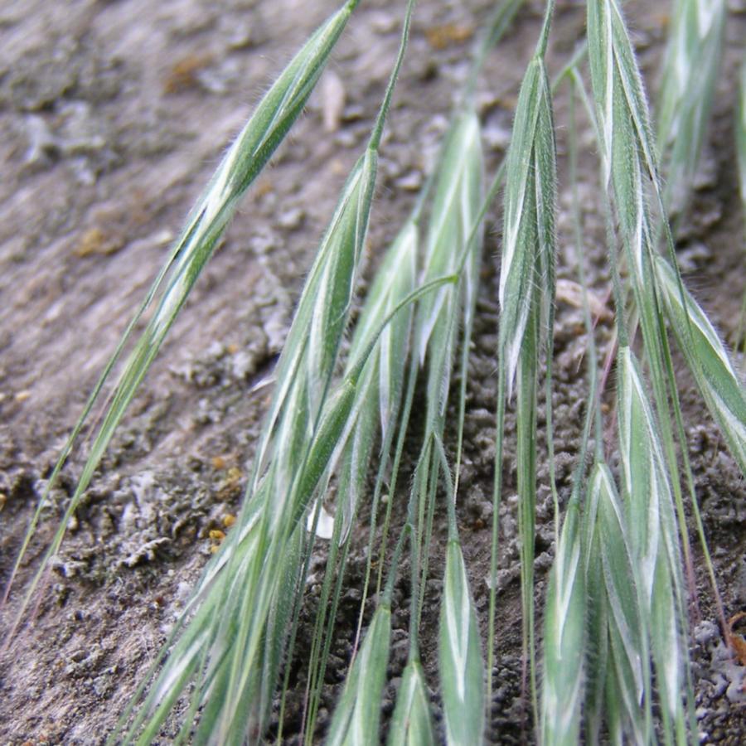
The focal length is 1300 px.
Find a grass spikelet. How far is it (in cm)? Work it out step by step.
Pixel: (525, 300)
Opposite edges: (535, 713), (549, 7)
Size in the image = √((549 - 535)² + (713 - 7)²) = 706 px
True size ≈ 3.9 cm
Depth = focal length × true size / size in the image = 1300 × 3.9 / 706 = 7.2 cm
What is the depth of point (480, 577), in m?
0.074
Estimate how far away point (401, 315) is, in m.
0.081
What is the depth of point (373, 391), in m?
0.078
